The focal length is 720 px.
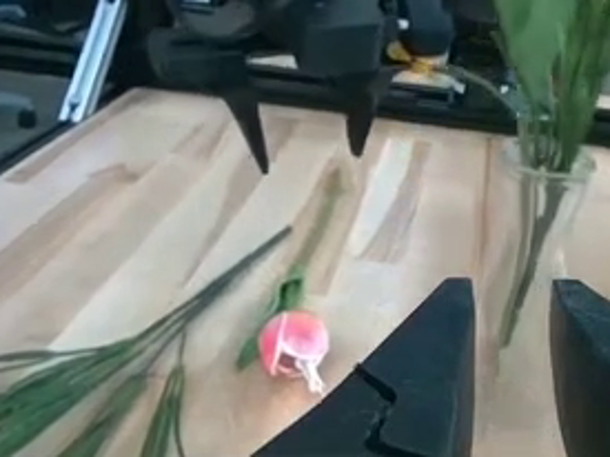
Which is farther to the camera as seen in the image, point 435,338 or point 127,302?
point 127,302

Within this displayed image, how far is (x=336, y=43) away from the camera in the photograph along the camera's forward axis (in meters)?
0.381

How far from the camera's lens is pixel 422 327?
0.087 metres

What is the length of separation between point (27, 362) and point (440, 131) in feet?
1.489

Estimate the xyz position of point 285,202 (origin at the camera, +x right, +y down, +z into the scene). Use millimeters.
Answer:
(-13, -21, 587)

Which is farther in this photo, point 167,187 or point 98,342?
point 167,187

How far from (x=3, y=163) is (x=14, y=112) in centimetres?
280.7

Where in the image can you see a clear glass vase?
[542, 234]

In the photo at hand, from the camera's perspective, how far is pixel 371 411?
0.067 metres

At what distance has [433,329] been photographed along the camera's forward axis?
0.086 m

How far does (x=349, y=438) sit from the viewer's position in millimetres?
63

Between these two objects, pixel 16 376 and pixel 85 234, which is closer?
pixel 16 376

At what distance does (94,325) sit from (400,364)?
1.303 feet

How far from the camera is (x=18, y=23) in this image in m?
0.904

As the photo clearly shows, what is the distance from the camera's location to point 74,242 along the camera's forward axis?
20.99 inches

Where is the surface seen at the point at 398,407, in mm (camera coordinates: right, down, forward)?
(9, 17, 68)

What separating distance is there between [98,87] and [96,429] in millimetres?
454

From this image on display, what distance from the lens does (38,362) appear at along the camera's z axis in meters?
0.422
